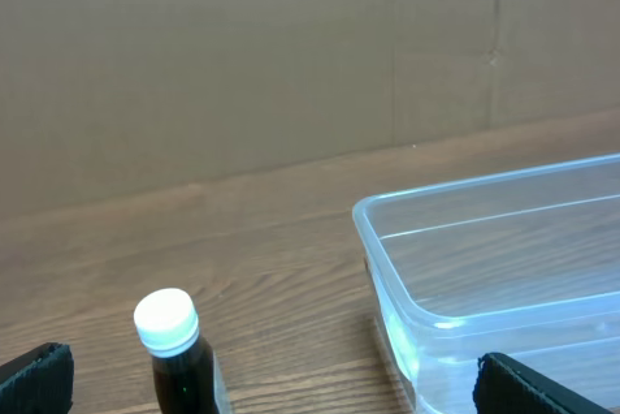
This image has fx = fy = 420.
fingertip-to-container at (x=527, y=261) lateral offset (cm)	right 22.1
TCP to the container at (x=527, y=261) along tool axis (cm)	24.2
